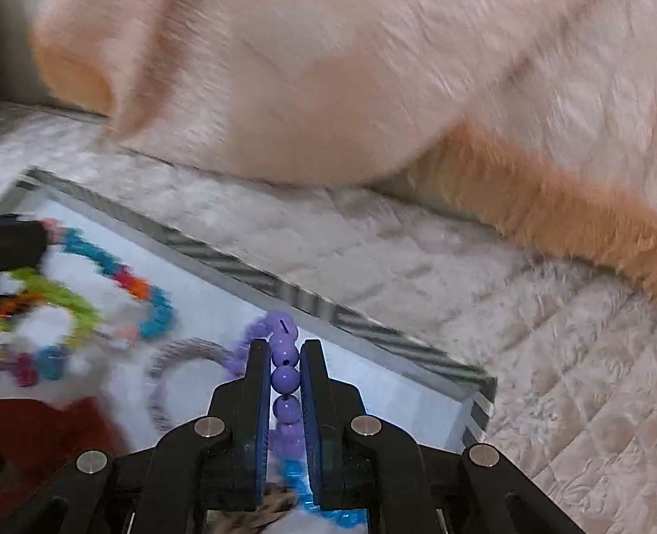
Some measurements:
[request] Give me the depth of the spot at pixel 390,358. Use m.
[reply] approximately 0.179 metres
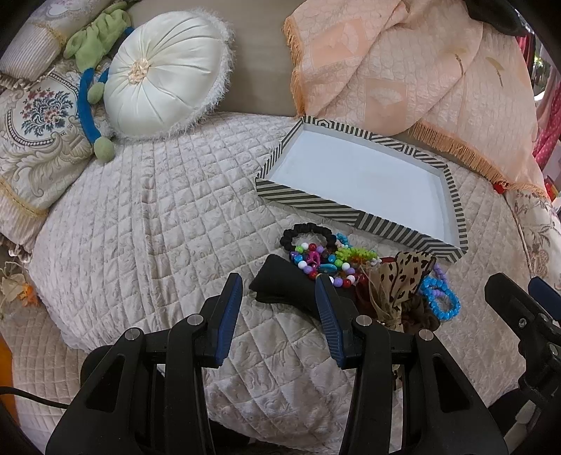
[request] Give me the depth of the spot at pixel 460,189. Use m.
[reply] approximately 0.348 metres
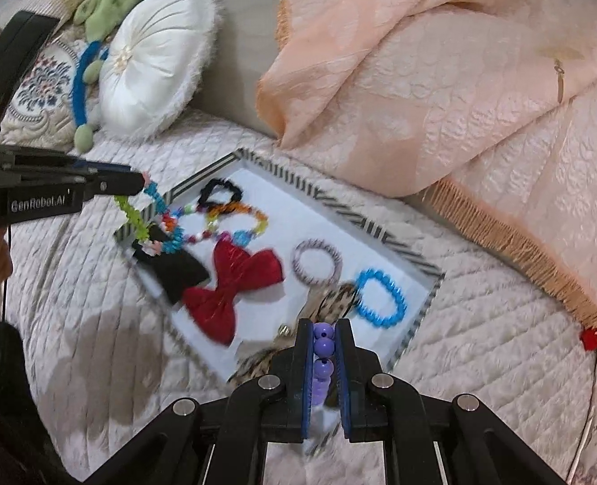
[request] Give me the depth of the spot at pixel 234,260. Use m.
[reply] approximately 0.280 metres
